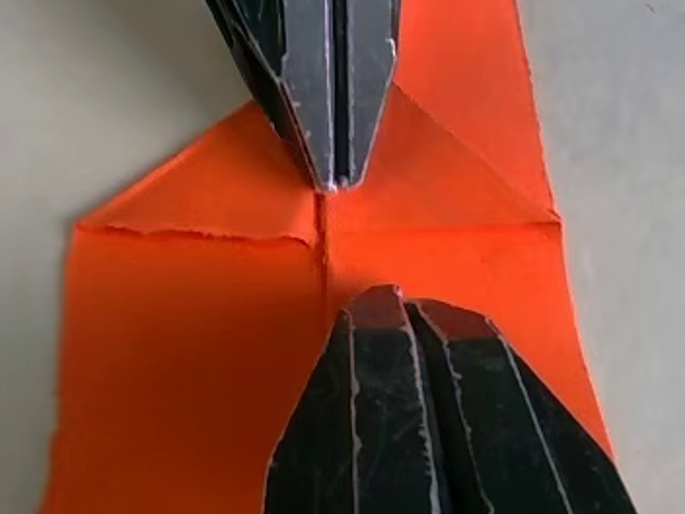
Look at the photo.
Query: What's the distance to the point at (x=421, y=320) from the camera position, in centimetres? Digits only.
Result: 8.7
Query: From the viewpoint of this shot, is the point at (x=318, y=76) under 14 centimeters away? (Y/N)
Result: Y
Query: Depth of the point at (x=684, y=195) from the viewer, in centimetres? Digits only.
Result: 12.0
Query: From where this photo was taken, how far away is the point at (x=327, y=160), in centimetres? Digits only.
Result: 10.6
Query: Tell me the distance from the camera to the point at (x=180, y=123). (in centimetres) Digits only.
Result: 12.4
Query: From the camera, how far is the point at (x=215, y=285), in centimetres? Digits only.
Result: 10.7
Query: Estimate the camera's range to the point at (x=26, y=316). (in centimetres) Digits only.
Result: 11.0
